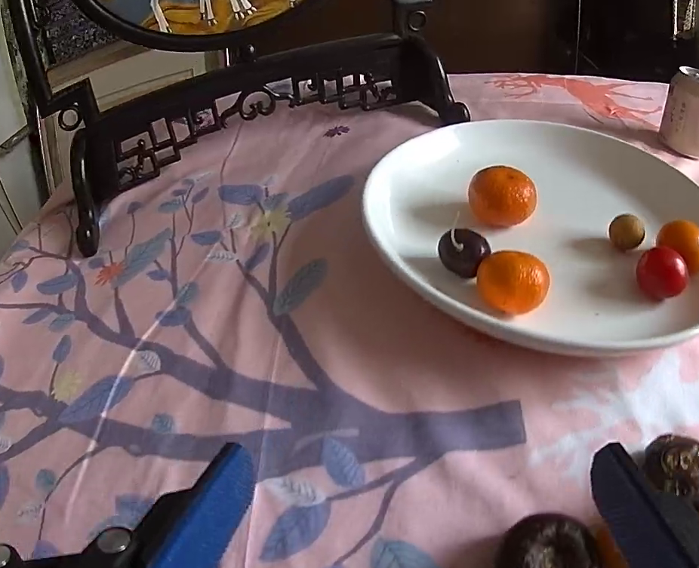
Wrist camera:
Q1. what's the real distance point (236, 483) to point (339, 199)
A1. About 26.2 centimeters

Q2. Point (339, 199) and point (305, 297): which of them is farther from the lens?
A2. Point (339, 199)

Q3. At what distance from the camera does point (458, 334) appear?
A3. About 24.0 centimeters

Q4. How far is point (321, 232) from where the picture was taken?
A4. About 31.6 centimeters

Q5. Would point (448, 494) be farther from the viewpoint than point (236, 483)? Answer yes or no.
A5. Yes

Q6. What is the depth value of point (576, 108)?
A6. About 47.5 centimeters

